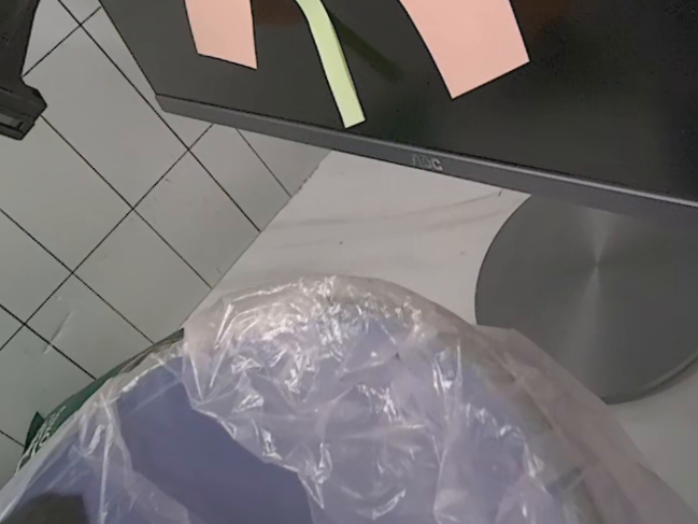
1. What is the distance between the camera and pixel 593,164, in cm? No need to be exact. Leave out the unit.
32
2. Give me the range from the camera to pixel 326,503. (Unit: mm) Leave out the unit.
253
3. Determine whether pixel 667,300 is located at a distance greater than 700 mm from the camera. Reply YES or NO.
NO
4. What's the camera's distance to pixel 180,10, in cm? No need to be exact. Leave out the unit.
49
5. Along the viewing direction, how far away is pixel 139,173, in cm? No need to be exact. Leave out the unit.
82
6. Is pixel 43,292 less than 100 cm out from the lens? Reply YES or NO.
YES
